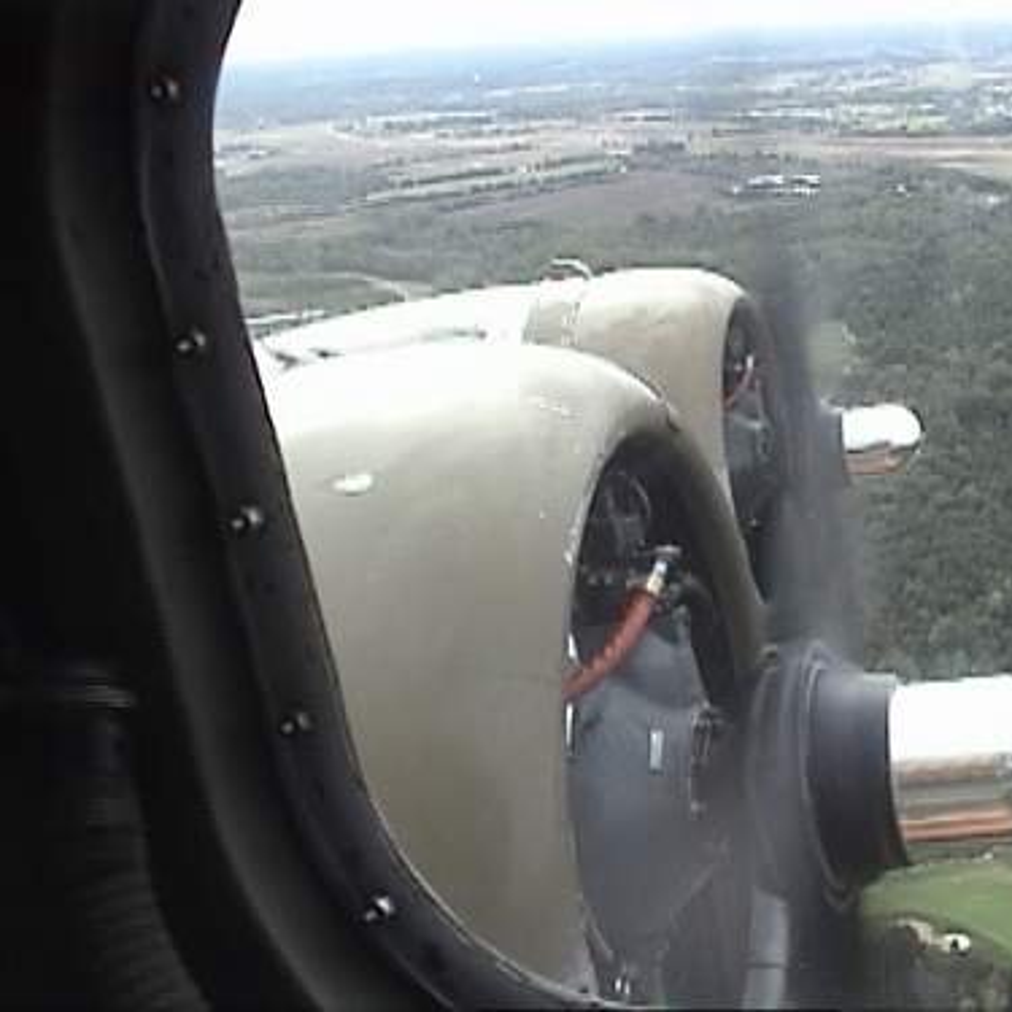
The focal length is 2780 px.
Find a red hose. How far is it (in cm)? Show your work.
Location: (613, 646)
Opposite edges: (568, 700), (654, 597)
Size in pixels = sqrt((654 - 568)^2 + (700 - 597)^2) = 134 px
Actual size ≈ 24.0 cm
Distance = focal length * actual size / size in pixels = 2780 * 24.0 / 134 = 497.9 cm
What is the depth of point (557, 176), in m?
6.109
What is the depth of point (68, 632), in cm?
399.7
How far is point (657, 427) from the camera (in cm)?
514.7
